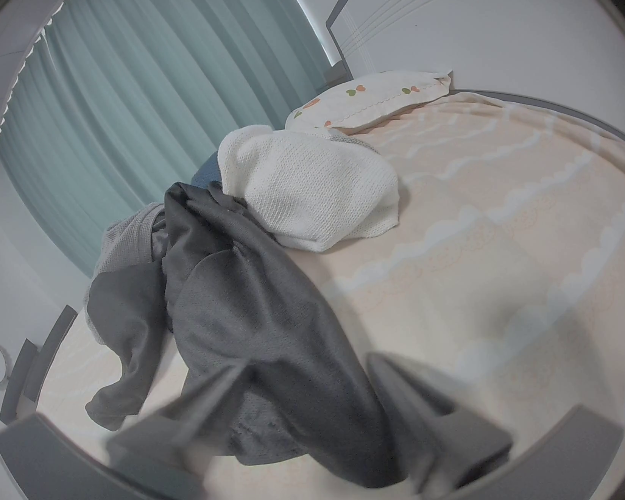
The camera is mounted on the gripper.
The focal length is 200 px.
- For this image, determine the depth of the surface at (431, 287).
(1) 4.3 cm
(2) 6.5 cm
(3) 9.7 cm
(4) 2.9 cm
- 3
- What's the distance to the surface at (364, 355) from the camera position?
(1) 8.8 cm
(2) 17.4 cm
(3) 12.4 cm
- 1
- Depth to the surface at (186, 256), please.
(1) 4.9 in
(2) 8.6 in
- 1
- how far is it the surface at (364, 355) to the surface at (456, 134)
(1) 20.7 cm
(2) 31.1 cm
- 2
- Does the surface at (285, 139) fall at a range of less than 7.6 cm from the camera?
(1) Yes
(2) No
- 2
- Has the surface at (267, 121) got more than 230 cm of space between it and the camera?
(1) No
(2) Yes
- 1
